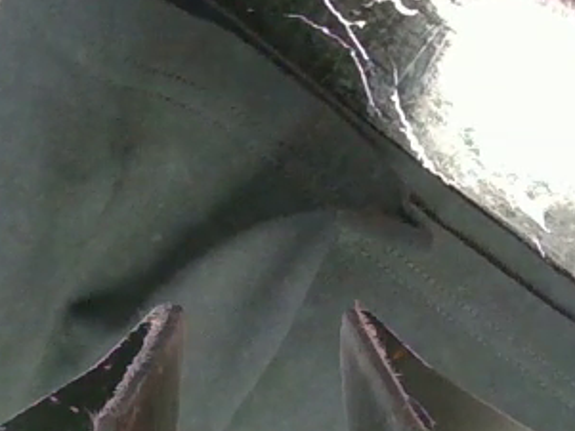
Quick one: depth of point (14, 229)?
~19.6 cm.
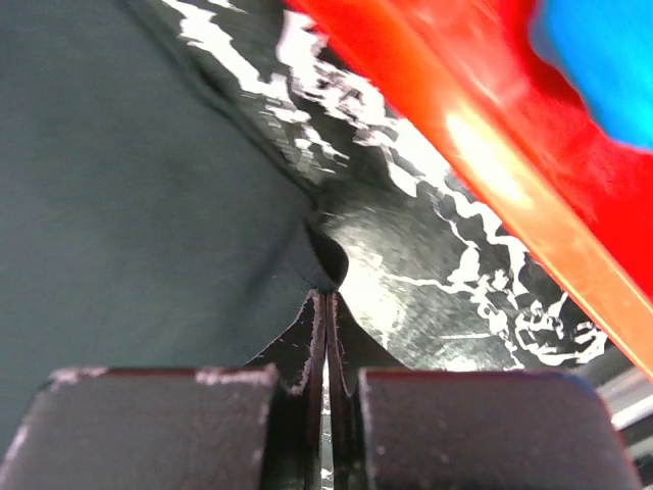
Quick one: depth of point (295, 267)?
~17.1 cm.
